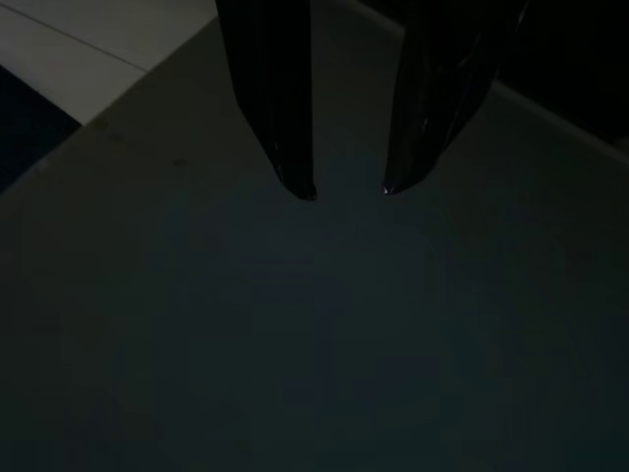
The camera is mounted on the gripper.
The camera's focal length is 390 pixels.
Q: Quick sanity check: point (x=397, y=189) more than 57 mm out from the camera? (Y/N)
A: Y.
